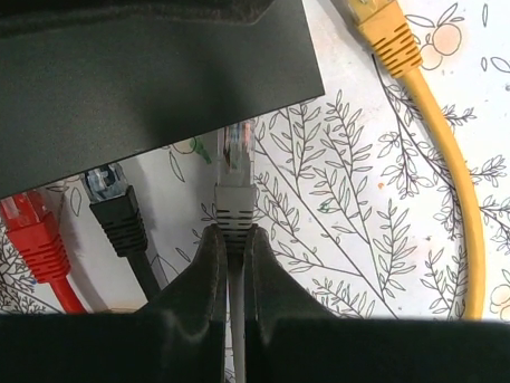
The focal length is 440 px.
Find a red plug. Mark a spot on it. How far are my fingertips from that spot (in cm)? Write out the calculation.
Where the fingertips would meet: pixel (238, 237), depth ≈ 14.9 cm
Red plug: pixel (32, 227), depth ≈ 13.9 cm
Ahead = object depth − fingertip depth = 13.9 − 14.9 = -1.0 cm
Right of the fingertips ≈ -6.5 cm
Down from the fingertips ≈ -0.5 cm
Straight-line distance = √(ahead² + right² + down²) = √((-1.0)² + (-6.5)² + (-0.5)²) = 6.6 cm
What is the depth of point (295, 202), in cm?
15.9
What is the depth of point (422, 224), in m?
0.164
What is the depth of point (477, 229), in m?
0.160
